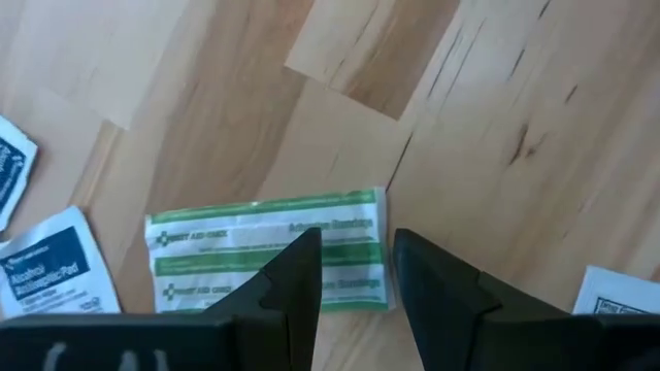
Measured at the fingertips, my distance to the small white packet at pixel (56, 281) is 12.2 centimetres.
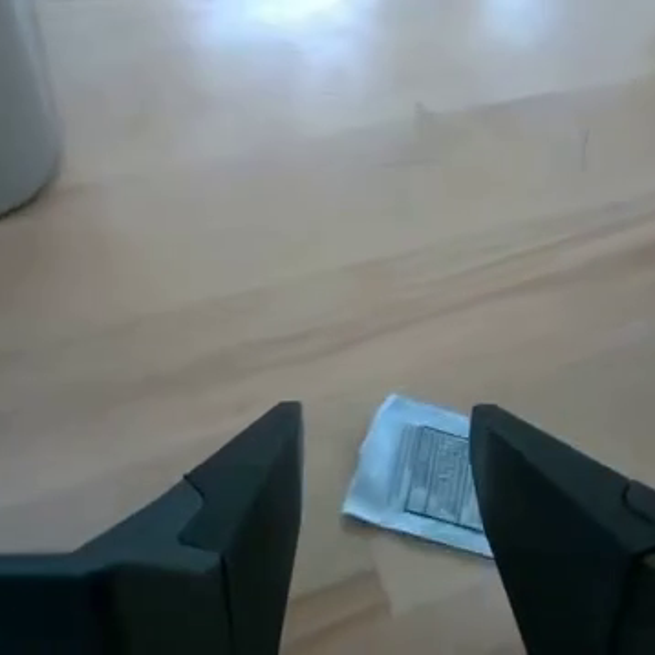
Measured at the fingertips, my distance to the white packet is 3.9 centimetres.
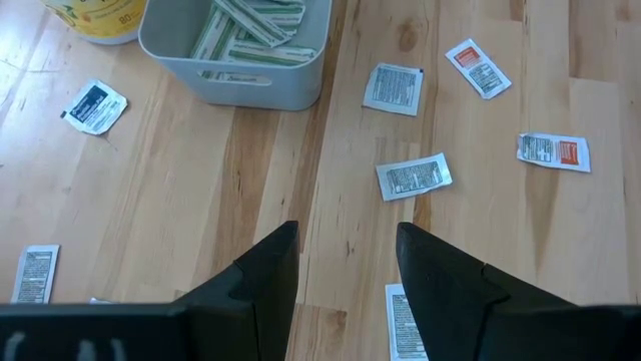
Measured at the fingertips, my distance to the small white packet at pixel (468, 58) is 27.8 centimetres.
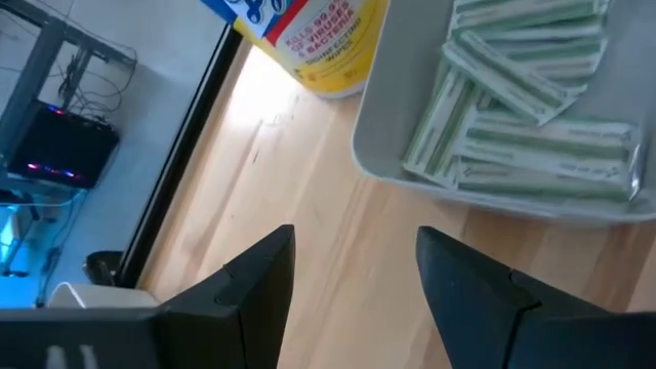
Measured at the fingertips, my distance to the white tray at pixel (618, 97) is 18.3 centimetres.
